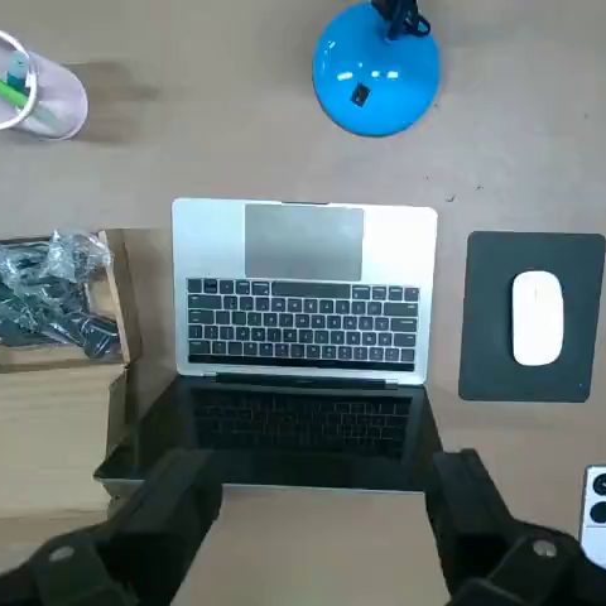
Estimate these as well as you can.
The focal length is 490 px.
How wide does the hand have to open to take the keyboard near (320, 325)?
10 cm
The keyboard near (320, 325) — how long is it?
27 cm
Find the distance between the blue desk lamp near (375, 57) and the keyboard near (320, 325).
30 cm
